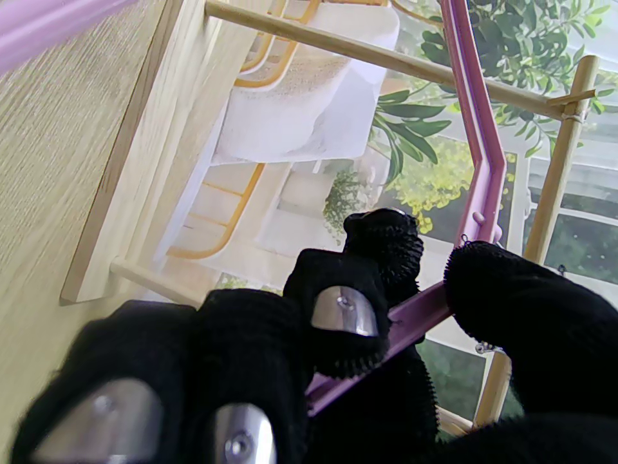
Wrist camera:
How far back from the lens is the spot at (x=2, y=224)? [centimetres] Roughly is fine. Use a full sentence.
In this image, the depth of the spot at (x=2, y=224) is roughly 22 centimetres.
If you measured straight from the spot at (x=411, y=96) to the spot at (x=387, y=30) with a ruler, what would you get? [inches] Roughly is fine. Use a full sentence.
The spot at (x=411, y=96) and the spot at (x=387, y=30) sit about 4 inches from each other.
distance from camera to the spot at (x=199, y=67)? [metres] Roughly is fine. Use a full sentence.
The camera sees the spot at (x=199, y=67) at a depth of 0.36 metres.
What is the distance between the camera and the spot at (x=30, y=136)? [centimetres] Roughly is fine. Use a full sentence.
In camera coordinates, the spot at (x=30, y=136) has a depth of 22 centimetres.
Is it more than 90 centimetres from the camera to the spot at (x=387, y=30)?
No.
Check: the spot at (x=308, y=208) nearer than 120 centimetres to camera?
Yes.
